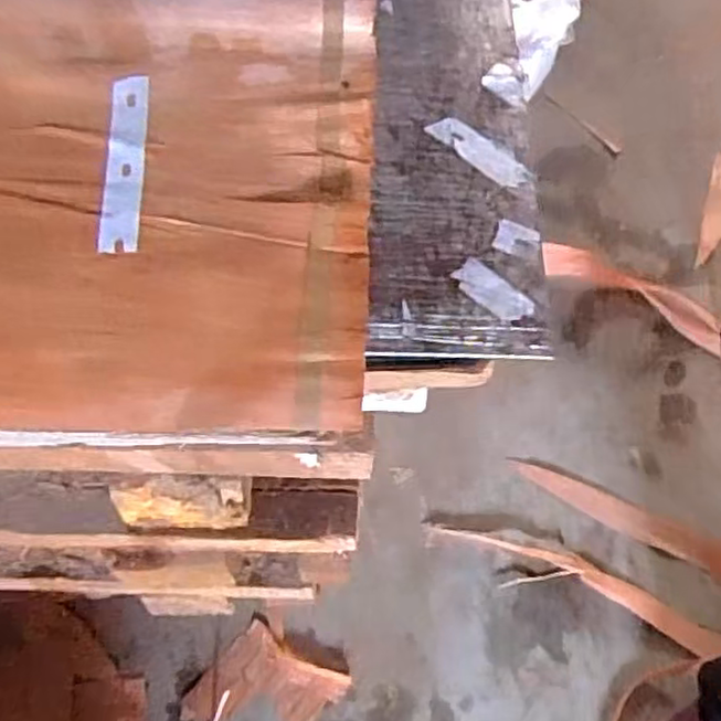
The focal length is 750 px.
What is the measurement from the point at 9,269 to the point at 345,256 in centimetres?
11.4

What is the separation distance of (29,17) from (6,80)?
0.105 ft

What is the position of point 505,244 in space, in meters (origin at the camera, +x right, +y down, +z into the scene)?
(0.051, -0.041, 0.267)

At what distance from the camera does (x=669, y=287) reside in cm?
121.2

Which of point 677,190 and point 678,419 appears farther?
point 677,190

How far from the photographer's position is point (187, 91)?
0.962ft

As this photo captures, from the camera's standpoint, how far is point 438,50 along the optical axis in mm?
310

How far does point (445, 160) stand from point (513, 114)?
0.038m

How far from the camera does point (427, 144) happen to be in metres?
0.286

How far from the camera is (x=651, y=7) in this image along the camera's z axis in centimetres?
158.0

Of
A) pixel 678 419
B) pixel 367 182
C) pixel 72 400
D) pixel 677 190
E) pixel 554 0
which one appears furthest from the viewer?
pixel 677 190

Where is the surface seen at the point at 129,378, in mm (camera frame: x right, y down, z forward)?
(-74, 6, 243)

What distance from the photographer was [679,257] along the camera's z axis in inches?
48.85

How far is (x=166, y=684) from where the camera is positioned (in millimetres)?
918

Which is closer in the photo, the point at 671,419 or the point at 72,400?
the point at 72,400

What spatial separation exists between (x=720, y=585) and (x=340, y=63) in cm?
92.4

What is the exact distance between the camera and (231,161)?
27.9 cm

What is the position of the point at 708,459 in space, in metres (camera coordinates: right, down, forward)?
(0.495, 0.141, 1.061)

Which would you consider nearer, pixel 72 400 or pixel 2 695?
pixel 72 400

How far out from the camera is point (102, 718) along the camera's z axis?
2.975 feet

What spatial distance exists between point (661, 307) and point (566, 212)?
0.752 feet

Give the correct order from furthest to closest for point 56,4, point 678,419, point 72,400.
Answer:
point 678,419, point 56,4, point 72,400

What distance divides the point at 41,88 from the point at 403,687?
839mm
